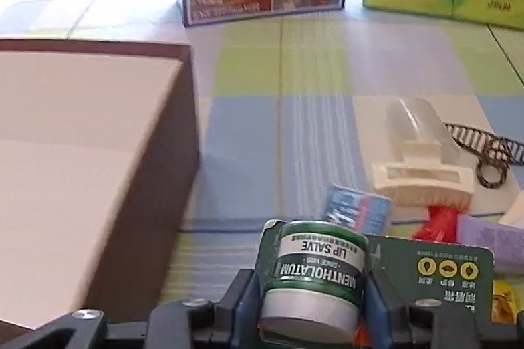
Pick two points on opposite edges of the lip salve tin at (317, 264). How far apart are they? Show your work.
Actual size ~ 3.3 cm
Edges: (306, 342), (324, 222)
Apparent size = sqrt((324 - 306)**2 + (342 - 222)**2) = 121 px
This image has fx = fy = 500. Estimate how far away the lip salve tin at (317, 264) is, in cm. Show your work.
Depth = focal length * actual size / apparent size = 500 * 3.3 / 121 = 13.6 cm
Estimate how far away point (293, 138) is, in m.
0.470
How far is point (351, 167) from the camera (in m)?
0.445
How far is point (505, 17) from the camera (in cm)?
66.1
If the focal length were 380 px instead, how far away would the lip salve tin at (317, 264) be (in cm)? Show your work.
Depth = focal length * actual size / apparent size = 380 * 3.3 / 121 = 10.4 cm
